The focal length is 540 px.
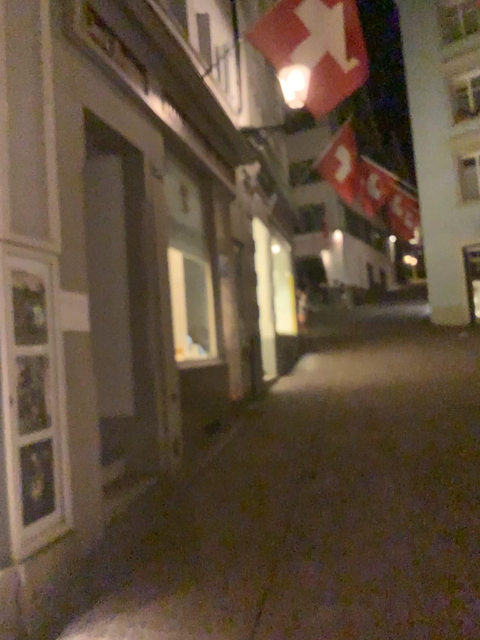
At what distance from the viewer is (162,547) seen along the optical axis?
3559 millimetres

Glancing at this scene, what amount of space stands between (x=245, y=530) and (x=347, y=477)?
4.06 ft

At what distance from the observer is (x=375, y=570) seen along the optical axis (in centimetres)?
309

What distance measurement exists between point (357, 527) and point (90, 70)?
3.95 m

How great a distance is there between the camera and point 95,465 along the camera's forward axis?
3.81 meters

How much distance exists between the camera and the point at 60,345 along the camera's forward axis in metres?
3.19

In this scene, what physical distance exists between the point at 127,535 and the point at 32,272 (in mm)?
1943

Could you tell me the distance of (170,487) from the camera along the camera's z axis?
466 cm

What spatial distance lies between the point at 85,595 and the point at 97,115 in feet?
11.6

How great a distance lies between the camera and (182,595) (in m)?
2.98

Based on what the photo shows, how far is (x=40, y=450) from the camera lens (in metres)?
2.98

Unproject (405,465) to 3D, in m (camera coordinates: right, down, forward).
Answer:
(1.45, 1.33, 4.74)

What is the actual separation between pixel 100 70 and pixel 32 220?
7.04ft

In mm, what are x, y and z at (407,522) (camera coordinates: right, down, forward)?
(1132, 1406, 3646)

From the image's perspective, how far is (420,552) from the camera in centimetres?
324

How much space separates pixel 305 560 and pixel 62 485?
1510 millimetres

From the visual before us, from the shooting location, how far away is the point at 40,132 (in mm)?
3139

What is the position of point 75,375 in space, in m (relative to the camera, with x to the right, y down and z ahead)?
(-1.03, 0.39, 3.41)
